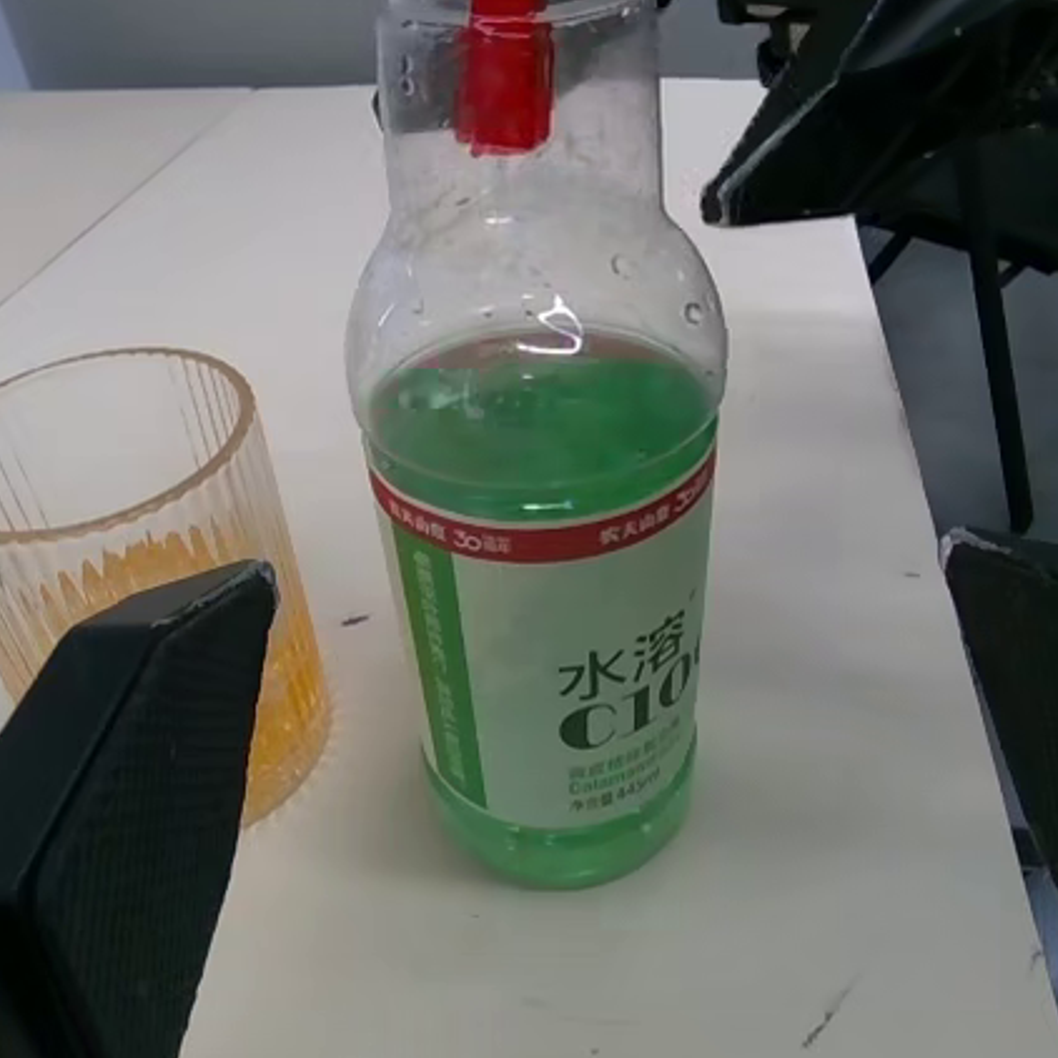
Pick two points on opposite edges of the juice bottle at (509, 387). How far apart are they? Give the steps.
Real size ≈ 5.9 cm
Edges: (352, 387), (723, 387)
Size in pixels = 723 − 352 = 371 px
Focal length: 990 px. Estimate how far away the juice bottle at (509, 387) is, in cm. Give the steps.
Depth = focal length × real size ÷ size in pixels = 990 × 5.9 ÷ 371 = 15.7 cm
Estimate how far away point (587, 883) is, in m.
0.21
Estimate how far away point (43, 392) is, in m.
0.21
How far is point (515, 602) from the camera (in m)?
0.16
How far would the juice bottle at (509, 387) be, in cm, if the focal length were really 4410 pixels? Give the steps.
Depth = focal length × real size ÷ size in pixels = 4410 × 5.9 ÷ 371 = 70.1 cm
